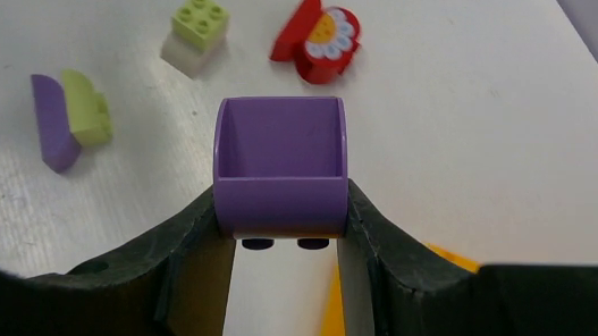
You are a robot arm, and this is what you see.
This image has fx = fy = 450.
Question: Taking the top-left corner as the origin, which would have the maximum y pixel coordinate, the pale green lego @ (201,19) or the purple lego @ (60,148)?
Answer: the purple lego

Question: If you spun the picture half a turn, which of the purple lego @ (60,148) or the pale green lego @ (201,19) would sit higher in the frame?
Answer: the purple lego

Question: Would a hand coming straight in from the right edge of the frame pass the purple lego @ (60,148)'s horizontal position before reaching the pale green lego @ (201,19)'s?
Answer: no

Question: If the purple lego @ (60,148) and the pale green lego @ (201,19) were packed in a box in reverse order from how the photo shows them, which side would the purple lego @ (60,148) be on, right or left?
Answer: right

